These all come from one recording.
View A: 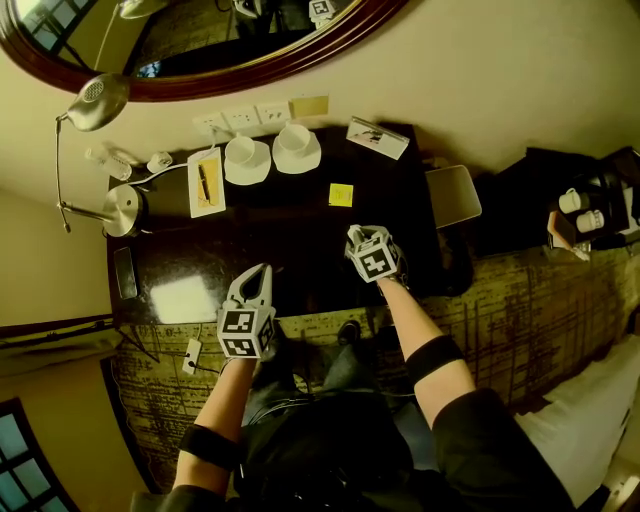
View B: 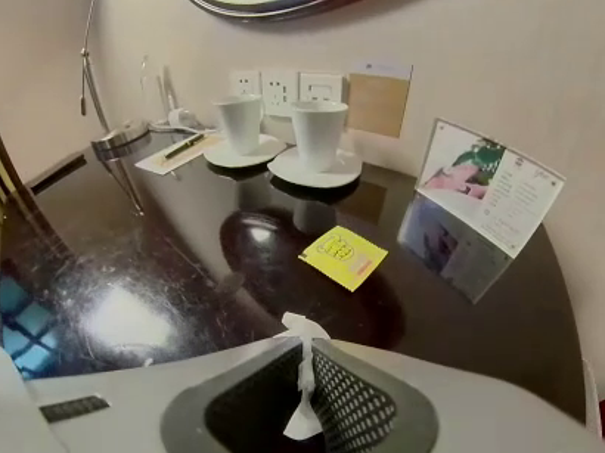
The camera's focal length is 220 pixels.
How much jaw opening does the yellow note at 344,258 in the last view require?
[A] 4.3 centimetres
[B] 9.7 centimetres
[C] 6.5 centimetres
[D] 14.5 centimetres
C
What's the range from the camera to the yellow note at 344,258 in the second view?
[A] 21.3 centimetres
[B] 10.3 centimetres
A
